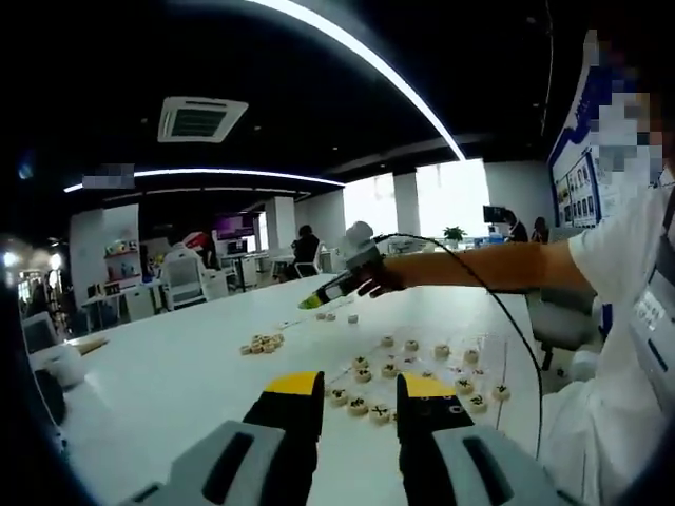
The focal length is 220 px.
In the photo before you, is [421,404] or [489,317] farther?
[489,317]

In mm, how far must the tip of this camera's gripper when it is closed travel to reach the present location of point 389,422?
166

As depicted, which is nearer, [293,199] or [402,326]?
[402,326]

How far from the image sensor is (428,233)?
193.37 inches

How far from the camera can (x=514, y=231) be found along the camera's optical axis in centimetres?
286.8

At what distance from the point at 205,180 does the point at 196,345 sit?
532.2cm

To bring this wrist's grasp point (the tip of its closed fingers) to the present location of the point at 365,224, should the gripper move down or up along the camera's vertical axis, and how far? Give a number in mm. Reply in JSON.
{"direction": "up", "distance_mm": 141}

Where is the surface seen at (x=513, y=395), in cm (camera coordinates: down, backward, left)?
(16.7, -21.2, -21.7)

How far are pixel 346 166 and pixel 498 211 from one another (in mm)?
3527

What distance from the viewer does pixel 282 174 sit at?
4486 millimetres

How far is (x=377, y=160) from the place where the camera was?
4.505 meters

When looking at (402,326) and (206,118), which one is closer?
(402,326)

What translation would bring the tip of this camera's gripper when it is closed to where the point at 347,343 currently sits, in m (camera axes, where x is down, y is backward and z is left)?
(0.098, -0.337, 0.011)

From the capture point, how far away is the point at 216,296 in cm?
267.7

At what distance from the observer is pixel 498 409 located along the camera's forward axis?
0.653 ft

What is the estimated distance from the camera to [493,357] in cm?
31.7

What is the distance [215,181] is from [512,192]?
265.69 inches

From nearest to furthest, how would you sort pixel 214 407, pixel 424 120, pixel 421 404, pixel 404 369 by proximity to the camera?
pixel 421 404, pixel 214 407, pixel 404 369, pixel 424 120

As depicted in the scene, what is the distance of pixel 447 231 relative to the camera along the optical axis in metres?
3.235

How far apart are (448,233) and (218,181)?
517.7 cm

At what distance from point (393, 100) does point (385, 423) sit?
3.444m

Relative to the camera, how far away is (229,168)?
349.3 centimetres

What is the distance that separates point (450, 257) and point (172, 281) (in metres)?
2.717

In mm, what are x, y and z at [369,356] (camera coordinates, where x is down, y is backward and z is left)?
(154, -394, -30)

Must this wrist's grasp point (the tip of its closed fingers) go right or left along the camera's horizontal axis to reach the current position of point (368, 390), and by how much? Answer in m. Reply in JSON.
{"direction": "right", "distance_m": 0.024}

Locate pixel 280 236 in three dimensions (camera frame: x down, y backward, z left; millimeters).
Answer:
(-1070, -6198, 2141)

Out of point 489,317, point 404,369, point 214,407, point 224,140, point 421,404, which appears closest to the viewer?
point 421,404
